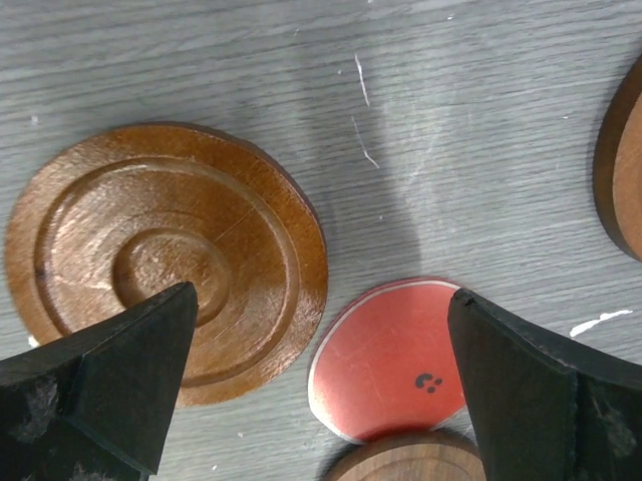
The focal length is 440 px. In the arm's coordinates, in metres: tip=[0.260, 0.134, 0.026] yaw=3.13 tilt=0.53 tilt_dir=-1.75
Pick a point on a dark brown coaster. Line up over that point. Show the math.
Dark brown coaster: pixel (429, 456)
Where the gripper would land: (317, 286)
Offset right in the picture ≈ 0.051 m
Offset up in the picture ≈ -0.094 m
Picture right, in the arm's axes = (cos(yaw), sin(yaw)) = (cos(3.13), sin(3.13)) = (-1.000, 0.012)
Picture up, in the arm's axes = (-sin(yaw), cos(yaw)) = (-0.012, -1.000)
Move = offset right × picture right + offset up × picture up = 0.051 × (-1.000, 0.012) + (-0.094) × (-0.012, -1.000) = (-0.050, 0.095) m
Target = tip + move = (0.260, 0.134) + (-0.050, 0.095) = (0.210, 0.229) m
Distance to move = √((-0.050)² + 0.095²) = 0.107 m
Already lined up (within 0.02 m)? 0.107 ≥ 0.02, so no
